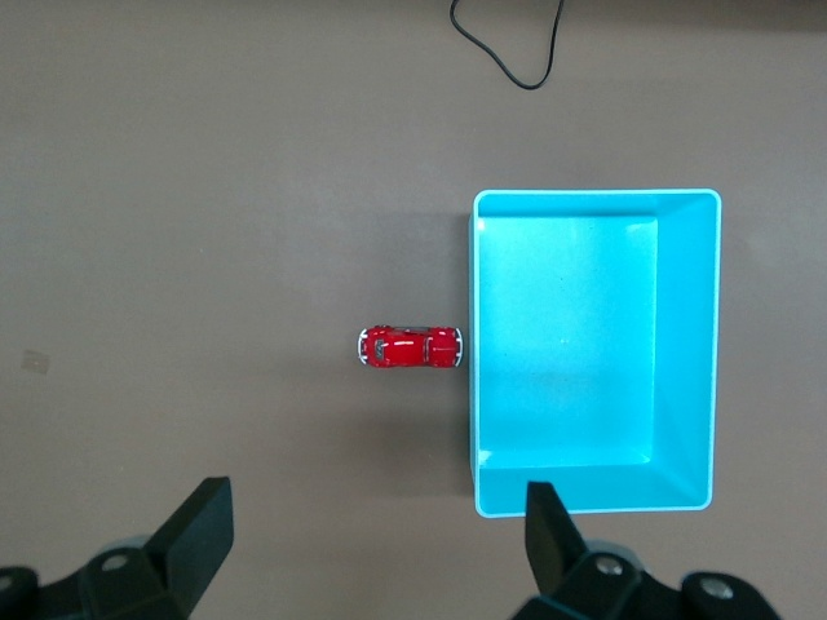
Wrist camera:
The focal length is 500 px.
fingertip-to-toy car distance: 38 centimetres
